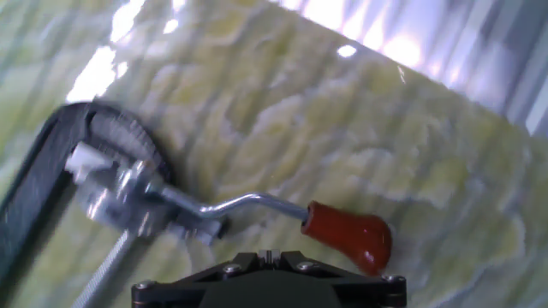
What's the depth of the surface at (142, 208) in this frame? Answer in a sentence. In camera coordinates, the surface at (142, 208) has a depth of 28.9 centimetres.
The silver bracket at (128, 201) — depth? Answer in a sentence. Relative to the camera, the silver bracket at (128, 201) sits at a depth of 28.6 centimetres.
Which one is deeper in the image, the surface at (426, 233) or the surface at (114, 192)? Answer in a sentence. Of the surface at (114, 192) and the surface at (426, 233), the more remote from the camera is the surface at (426, 233).
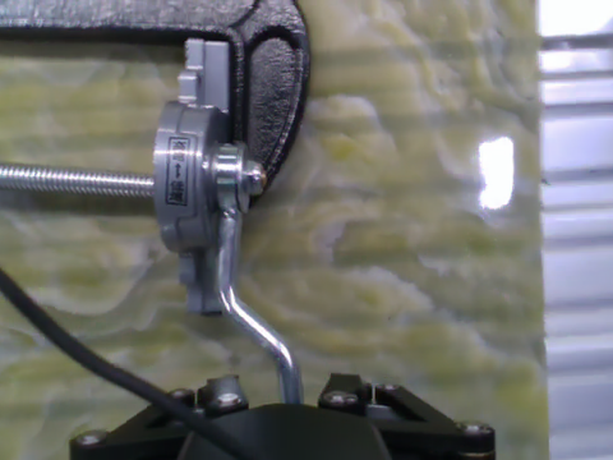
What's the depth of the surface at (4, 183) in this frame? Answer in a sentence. In camera coordinates, the surface at (4, 183) has a depth of 31.9 centimetres.
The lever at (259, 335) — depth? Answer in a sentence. Relative to the camera, the lever at (259, 335) sits at a depth of 27.6 centimetres.
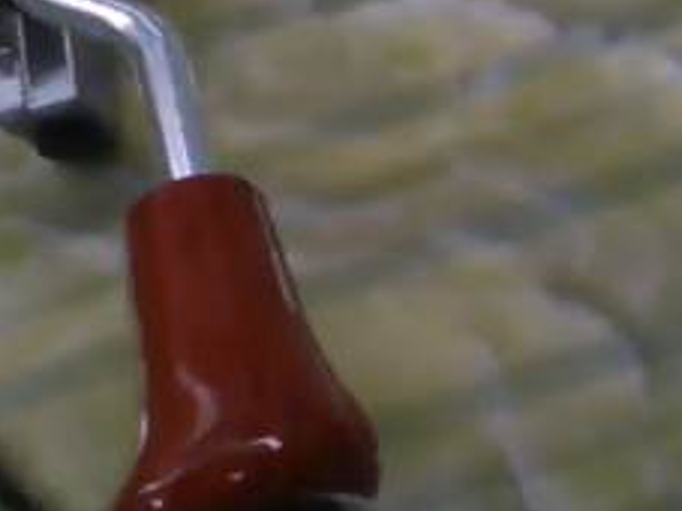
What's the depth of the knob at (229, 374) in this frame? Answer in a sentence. In camera coordinates, the knob at (229, 374) has a depth of 22.4 centimetres.
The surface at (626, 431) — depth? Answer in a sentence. Relative to the camera, the surface at (626, 431) sits at a depth of 32.3 centimetres.
